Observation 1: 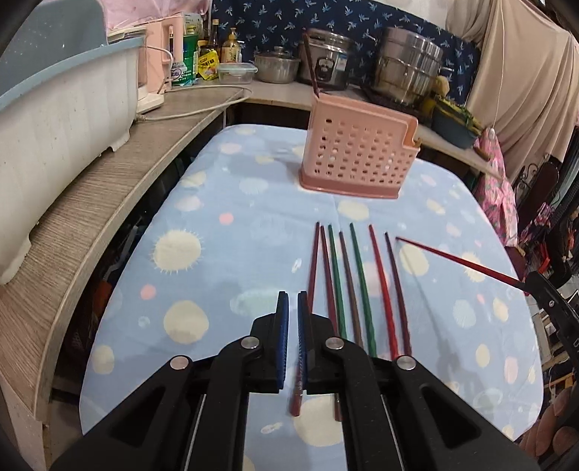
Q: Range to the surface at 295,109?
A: approximately 617 millimetres
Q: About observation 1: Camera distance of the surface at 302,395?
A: approximately 172 millimetres
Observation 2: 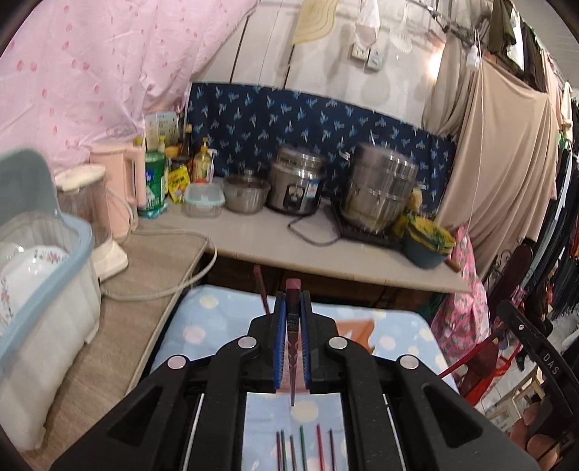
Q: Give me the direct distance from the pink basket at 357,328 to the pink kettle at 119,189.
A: approximately 634 millimetres
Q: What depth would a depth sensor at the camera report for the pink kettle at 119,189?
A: approximately 467 millimetres
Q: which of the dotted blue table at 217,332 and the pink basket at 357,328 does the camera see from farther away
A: the dotted blue table
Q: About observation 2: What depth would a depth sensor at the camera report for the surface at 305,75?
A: approximately 990 millimetres
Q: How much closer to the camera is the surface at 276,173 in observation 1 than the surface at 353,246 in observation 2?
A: 467 millimetres
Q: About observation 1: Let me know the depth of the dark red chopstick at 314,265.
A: approximately 270 millimetres
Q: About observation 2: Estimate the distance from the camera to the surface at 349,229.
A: approximately 882 millimetres
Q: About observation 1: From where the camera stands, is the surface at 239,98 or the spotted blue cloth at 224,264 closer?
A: the spotted blue cloth at 224,264
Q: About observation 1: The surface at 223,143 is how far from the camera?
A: approximately 440 millimetres
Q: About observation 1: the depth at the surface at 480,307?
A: approximately 248 millimetres
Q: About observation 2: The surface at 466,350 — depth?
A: approximately 805 millimetres
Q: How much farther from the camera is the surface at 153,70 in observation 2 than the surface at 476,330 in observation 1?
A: 379 millimetres
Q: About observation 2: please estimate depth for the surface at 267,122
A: approximately 1022 millimetres
